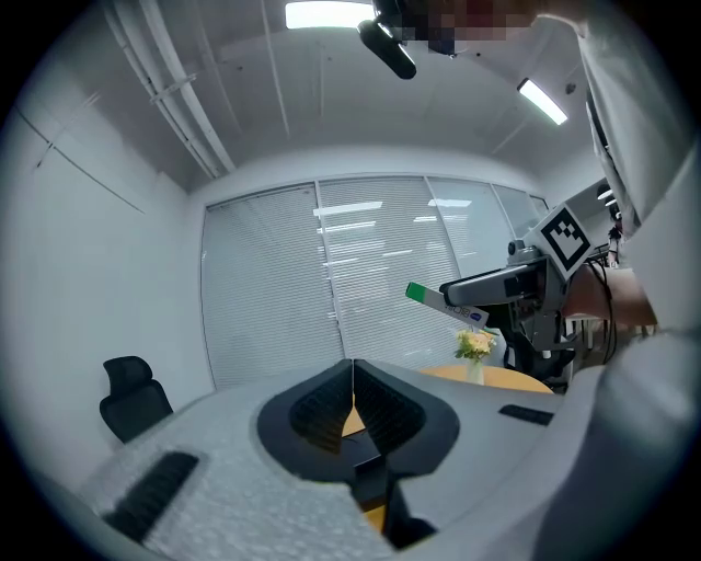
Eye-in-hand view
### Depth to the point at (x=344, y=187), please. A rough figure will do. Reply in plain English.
The estimated depth of the point at (x=344, y=187) from the camera is 1.3 m.

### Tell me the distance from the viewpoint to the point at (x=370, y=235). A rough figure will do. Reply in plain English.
The estimated depth of the point at (x=370, y=235) from the camera is 1.2 m.

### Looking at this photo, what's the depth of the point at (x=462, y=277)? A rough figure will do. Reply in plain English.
The point at (x=462, y=277) is at a depth of 1.2 m.

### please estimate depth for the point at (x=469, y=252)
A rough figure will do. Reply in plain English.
The scene depth at the point at (x=469, y=252) is 1.3 m.

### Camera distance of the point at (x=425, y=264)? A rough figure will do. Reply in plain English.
Along the camera's viewing axis, the point at (x=425, y=264) is 1.2 m out.

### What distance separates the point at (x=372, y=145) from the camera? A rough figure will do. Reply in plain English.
The photo places the point at (x=372, y=145) at a depth of 1.4 m.

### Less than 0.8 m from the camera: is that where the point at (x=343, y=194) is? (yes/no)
No

